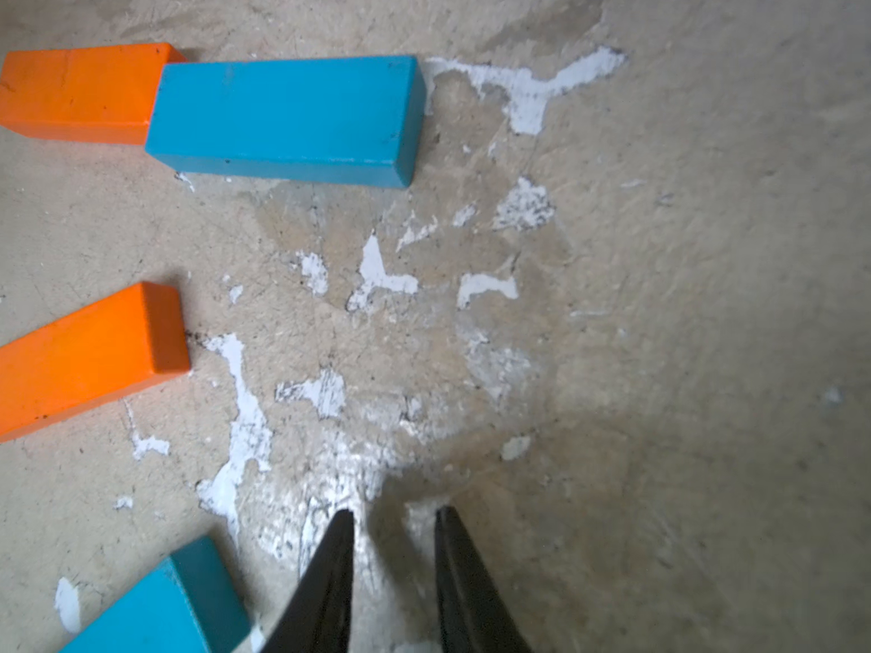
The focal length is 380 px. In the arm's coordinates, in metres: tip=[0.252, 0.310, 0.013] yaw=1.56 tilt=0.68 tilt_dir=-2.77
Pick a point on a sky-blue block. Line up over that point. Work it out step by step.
Sky-blue block: pixel (322, 120)
Spot straight below the gripper: (402, 521)
Offset right in the image ≈ -0.019 m
Offset up in the image ≈ 0.102 m
Image right, in the arm's axes = (cos(yaw), sin(yaw)) = (cos(1.56), sin(1.56)) = (0.011, 1.000)
Image up, in the arm's axes = (-sin(yaw), cos(yaw)) = (-1.000, 0.011)
Move = offset right × image right + offset up × image up = -0.019 × (0.011, 1.000) + 0.102 × (-1.000, 0.011) = (-0.102, -0.018) m
Target = tip + move = (0.252, 0.310) + (-0.102, -0.018) = (0.150, 0.292) m
Length of the move = √((-0.102)² + (-0.018)²) = 0.104 m
Lined up to begin with (within 0.02 m)? 0.104 ≥ 0.02, so no
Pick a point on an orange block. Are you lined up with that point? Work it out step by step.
Orange block: pixel (108, 351)
Spot straight below the gripper: (402, 521)
Offset right in the image ≈ -0.093 m
Offset up in the image ≈ 0.042 m
Image right, in the arm's axes = (cos(yaw), sin(yaw)) = (cos(1.56), sin(1.56)) = (0.011, 1.000)
Image up, in the arm's axes = (-sin(yaw), cos(yaw)) = (-1.000, 0.011)
Move = offset right × image right + offset up × image up = -0.093 × (0.011, 1.000) + 0.042 × (-1.000, 0.011) = (-0.043, -0.093) m
Target = tip + move = (0.252, 0.310) + (-0.043, -0.093) = (0.209, 0.217) m
Length of the move = √((-0.043)² + (-0.093)²) = 0.102 m
Lined up (within 0.02 m)? 0.102 ≥ 0.02, so no
